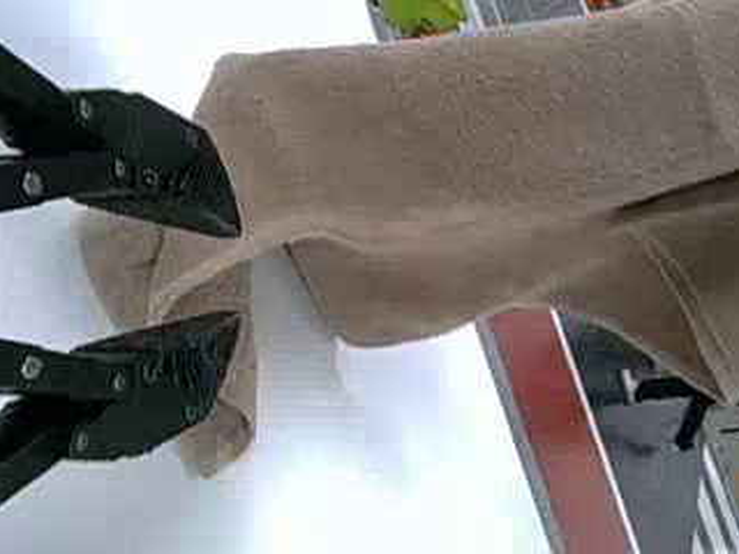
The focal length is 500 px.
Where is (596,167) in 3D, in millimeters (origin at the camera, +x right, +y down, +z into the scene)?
(100, -48, 212)

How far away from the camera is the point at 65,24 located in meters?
0.287

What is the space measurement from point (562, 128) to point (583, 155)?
0.015 metres

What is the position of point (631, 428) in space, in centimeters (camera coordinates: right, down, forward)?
(187.6, 108.6, 342.6)

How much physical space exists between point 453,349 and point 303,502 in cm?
22.5

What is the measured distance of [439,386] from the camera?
0.448 m

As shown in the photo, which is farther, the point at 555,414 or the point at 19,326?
the point at 555,414

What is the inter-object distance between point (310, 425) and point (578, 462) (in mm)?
2707

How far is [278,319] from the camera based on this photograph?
33.4cm

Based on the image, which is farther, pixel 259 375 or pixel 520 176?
pixel 259 375

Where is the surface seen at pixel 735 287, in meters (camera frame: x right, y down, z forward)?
(0.194, 0.006, 0.248)

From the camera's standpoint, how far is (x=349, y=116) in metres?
0.223

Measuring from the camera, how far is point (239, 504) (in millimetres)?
276

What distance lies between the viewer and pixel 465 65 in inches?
8.42

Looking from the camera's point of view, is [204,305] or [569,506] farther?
[569,506]

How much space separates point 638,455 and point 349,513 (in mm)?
3724

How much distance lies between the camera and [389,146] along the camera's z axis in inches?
8.77

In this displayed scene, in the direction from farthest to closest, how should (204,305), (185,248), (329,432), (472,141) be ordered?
(329,432)
(204,305)
(185,248)
(472,141)

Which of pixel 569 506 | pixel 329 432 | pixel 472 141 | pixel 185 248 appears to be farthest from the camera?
pixel 569 506

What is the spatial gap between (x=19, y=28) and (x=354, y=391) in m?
0.286

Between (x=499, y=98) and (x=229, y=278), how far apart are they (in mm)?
187

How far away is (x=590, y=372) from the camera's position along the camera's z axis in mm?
3143

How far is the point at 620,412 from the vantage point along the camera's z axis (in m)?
3.360
